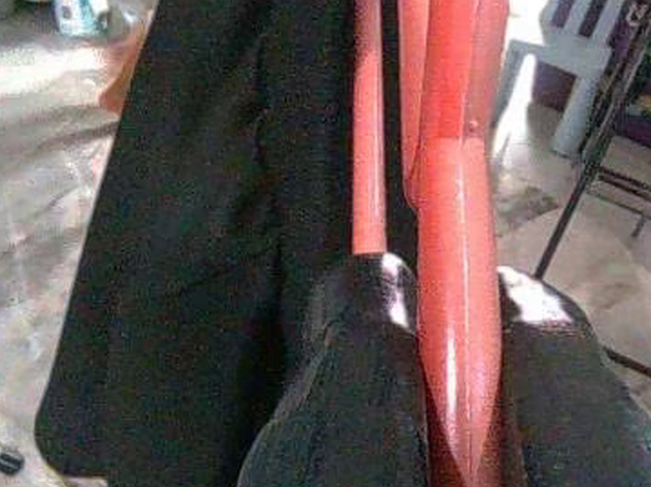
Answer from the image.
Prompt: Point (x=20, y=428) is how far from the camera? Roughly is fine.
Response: 99 centimeters

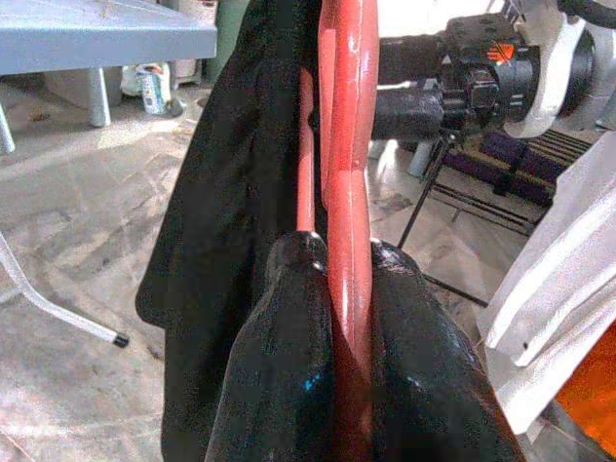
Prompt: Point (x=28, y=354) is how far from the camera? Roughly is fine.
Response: 86 centimeters

